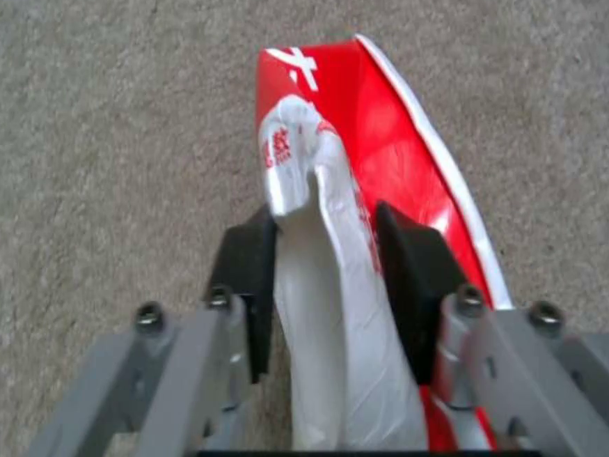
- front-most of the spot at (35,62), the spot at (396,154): the spot at (396,154)
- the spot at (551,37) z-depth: 6 inches
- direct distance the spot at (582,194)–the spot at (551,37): 2 inches
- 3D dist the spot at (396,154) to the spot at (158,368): 4 inches
